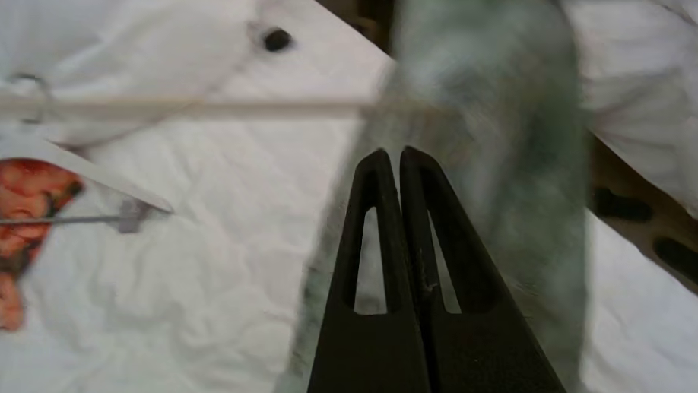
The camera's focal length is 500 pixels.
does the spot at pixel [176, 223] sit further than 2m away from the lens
No.
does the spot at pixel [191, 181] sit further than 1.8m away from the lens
No.
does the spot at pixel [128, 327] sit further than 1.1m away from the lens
No.
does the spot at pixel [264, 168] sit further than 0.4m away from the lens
Yes.
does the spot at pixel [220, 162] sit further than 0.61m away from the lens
Yes.
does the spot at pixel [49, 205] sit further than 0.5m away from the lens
Yes.
